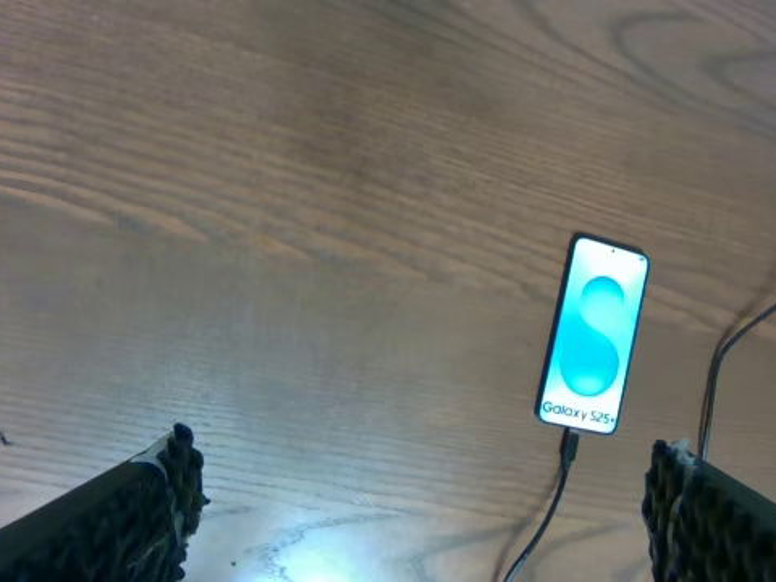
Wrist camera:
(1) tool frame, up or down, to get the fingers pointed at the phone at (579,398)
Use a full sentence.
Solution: In the end effector's frame, the vertical direction toward the phone at (579,398) is down.
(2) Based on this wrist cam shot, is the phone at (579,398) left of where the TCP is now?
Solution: No.
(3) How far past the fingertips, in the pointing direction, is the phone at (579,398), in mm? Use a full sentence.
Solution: Along the tool axis, the phone at (579,398) sits beyond the tool tip by 284 mm.
